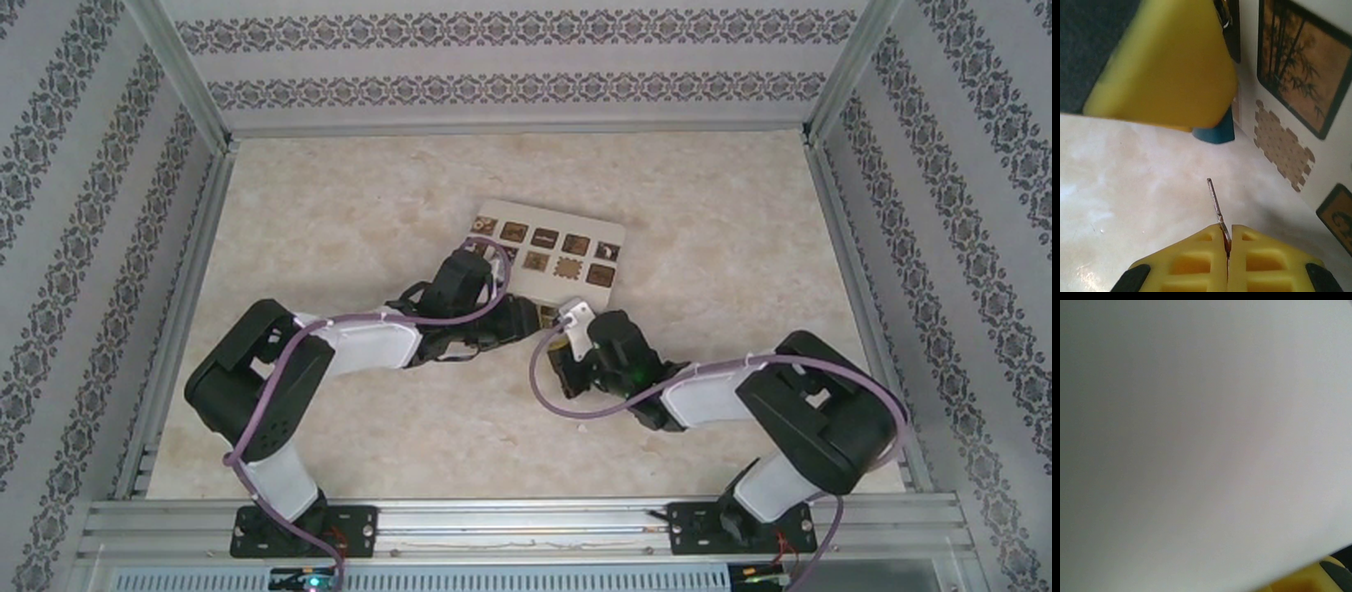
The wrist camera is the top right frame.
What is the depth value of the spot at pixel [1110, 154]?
149 mm
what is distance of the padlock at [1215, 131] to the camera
72 mm
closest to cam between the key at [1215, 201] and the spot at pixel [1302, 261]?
The spot at pixel [1302, 261]
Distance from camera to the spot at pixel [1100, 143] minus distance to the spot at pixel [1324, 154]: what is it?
97 mm
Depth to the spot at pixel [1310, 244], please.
104 mm
